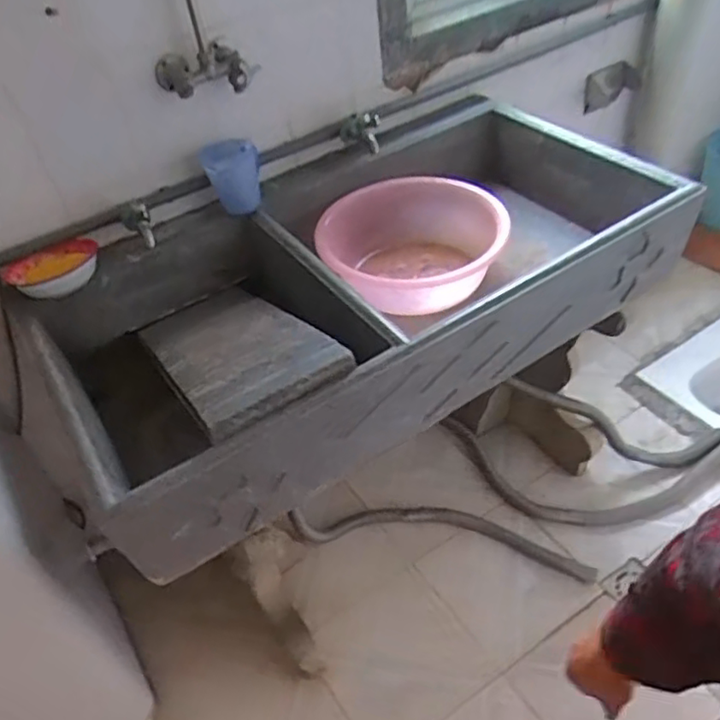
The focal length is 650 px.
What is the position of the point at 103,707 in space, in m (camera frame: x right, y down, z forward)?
(-0.526, 0.712, 1.330)

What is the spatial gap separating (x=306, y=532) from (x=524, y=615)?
0.525 metres

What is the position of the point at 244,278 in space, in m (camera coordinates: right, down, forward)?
(-0.223, -0.157, 1.267)

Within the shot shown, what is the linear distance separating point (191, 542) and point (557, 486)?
40.44 inches

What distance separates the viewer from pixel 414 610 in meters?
1.448

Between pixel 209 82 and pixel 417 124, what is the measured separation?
1.553 feet

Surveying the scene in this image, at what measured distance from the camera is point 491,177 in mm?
1563

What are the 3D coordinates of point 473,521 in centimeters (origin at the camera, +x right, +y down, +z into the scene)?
(27.3, 38.8, 156.2)

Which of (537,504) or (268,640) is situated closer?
(268,640)

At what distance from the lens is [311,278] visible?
3.857ft

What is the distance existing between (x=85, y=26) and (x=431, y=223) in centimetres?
72.2

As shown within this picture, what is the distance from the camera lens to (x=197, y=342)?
3.574 ft

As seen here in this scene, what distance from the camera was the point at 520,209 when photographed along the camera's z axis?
143.7cm

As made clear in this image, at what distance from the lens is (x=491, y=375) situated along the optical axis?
3.531 feet

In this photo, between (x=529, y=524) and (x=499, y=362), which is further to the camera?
(x=529, y=524)

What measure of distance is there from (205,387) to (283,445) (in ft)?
0.470

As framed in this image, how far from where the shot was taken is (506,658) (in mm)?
1353

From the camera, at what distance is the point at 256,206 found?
50.62 inches

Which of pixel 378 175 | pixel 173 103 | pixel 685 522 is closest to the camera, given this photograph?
pixel 173 103

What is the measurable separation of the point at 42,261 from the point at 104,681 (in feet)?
2.691

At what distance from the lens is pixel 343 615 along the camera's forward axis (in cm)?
143.2

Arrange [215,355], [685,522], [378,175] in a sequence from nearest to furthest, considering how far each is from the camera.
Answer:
[215,355] < [378,175] < [685,522]

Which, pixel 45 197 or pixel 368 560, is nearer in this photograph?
pixel 45 197
